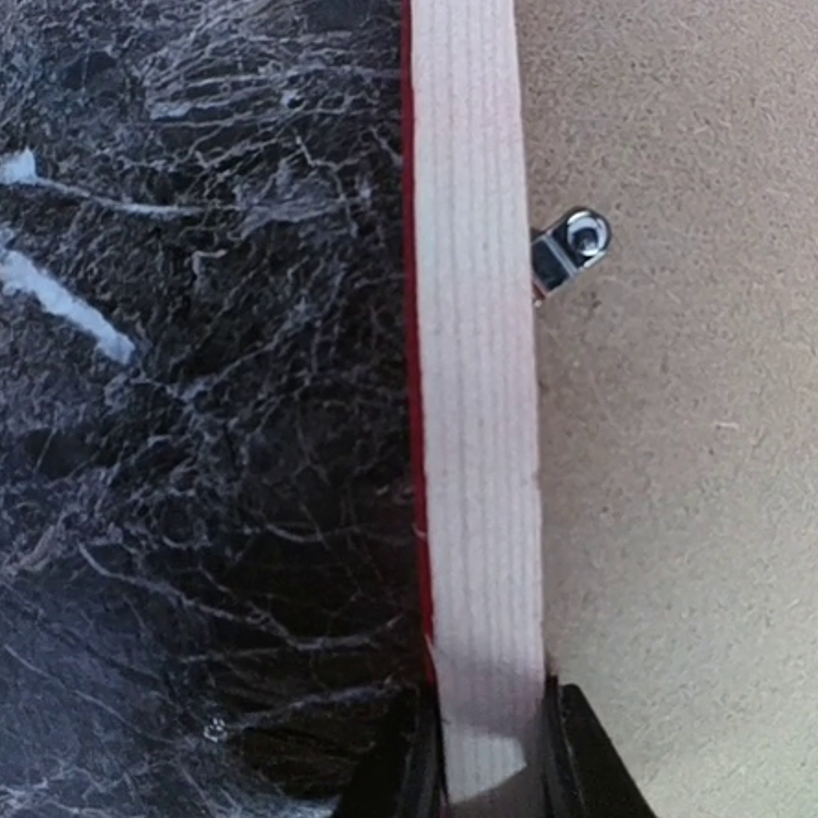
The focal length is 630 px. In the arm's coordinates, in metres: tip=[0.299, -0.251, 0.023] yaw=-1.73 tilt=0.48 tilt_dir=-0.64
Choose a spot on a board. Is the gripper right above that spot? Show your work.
Board: pixel (474, 371)
Going straight down, the gripper lands at: (491, 713)
Offset right in the image ~ -0.002 m
Offset up in the image ~ 0.054 m
Image right, in the arm's axes = (cos(yaw), sin(yaw)) = (cos(-1.73), sin(-1.73)) = (-0.159, -0.987)
Image up, in the arm's axes = (-sin(yaw), cos(yaw)) = (0.987, -0.159)
Move = offset right * image right + offset up * image up = -0.002 * (-0.159, -0.987) + 0.054 * (0.987, -0.159) = (0.054, -0.007) m
Goal = tip + move = (0.299, -0.251) + (0.054, -0.007) = (0.353, -0.258) m
Distance to move = sqrt(0.054**2 + (-0.007)**2) = 0.054 m
Lined up (within 0.02 m)? 0.054 >= 0.02, so no
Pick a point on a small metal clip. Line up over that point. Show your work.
Small metal clip: pixel (575, 242)
Going straight down, the gripper lands at: (491, 713)
Offset right in the image ~ 0.017 m
Offset up in the image ~ 0.076 m
Image right, in the arm's axes = (cos(yaw), sin(yaw)) = (cos(-1.73), sin(-1.73)) = (-0.159, -0.987)
Image up, in the arm's axes = (-sin(yaw), cos(yaw)) = (0.987, -0.159)
Move = offset right * image right + offset up * image up = 0.017 * (-0.159, -0.987) + 0.076 * (0.987, -0.159) = (0.072, -0.029) m
Goal = tip + move = (0.299, -0.251) + (0.072, -0.029) = (0.371, -0.280) m
Distance to move = sqrt(0.072**2 + (-0.029)**2) = 0.078 m
Lined up before the move (within 0.02 m)? 0.078 >= 0.02, so no
